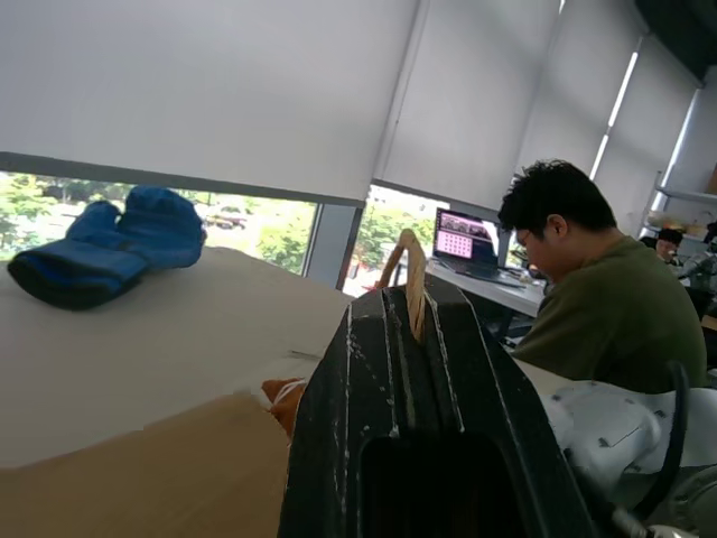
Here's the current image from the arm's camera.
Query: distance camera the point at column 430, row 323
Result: Around 7.1 cm
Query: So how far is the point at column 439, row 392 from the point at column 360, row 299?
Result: Around 2.5 cm
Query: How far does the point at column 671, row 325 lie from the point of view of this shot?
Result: Around 83.2 cm
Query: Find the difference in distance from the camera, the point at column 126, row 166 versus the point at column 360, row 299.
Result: Around 75.8 cm
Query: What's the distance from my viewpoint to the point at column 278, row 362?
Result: Around 49.3 cm
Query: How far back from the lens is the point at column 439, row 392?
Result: Around 6.1 cm
